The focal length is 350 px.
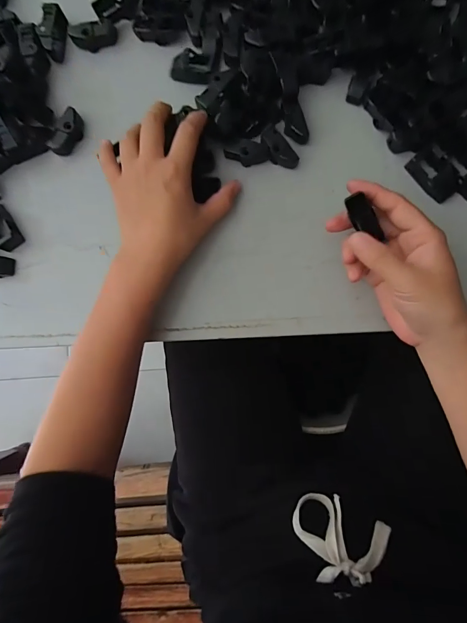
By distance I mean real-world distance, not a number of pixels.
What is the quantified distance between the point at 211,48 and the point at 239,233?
7.25 inches

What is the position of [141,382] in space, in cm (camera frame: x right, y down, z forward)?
(-19.5, 15.0, 73.3)

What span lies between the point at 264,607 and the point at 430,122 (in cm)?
46.4

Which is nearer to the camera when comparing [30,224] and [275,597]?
[275,597]

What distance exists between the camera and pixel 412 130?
1.039ft

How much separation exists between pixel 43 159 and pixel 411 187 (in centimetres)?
36.7

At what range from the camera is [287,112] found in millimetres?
326

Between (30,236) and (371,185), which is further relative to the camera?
(30,236)

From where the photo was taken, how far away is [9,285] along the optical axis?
0.352 meters

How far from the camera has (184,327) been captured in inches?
13.23

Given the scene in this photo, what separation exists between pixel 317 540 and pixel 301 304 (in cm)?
22.2

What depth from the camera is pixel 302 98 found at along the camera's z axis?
0.338m

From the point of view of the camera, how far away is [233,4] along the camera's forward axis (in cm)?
34.2

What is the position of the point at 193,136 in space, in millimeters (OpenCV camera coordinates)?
(-34, -146, 290)

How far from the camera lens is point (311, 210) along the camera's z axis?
335 millimetres

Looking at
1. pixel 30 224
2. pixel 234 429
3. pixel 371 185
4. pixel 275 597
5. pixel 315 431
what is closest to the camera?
pixel 371 185

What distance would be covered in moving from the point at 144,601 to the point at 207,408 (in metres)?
0.416

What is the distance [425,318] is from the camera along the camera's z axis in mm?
262

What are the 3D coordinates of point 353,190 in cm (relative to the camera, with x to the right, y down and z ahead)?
(9.6, -9.7, 28.0)

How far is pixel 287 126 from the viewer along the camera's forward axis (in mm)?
333

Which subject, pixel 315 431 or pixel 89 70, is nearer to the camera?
pixel 89 70

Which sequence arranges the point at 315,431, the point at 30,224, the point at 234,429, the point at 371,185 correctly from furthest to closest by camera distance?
1. the point at 315,431
2. the point at 234,429
3. the point at 30,224
4. the point at 371,185

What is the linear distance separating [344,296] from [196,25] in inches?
11.80
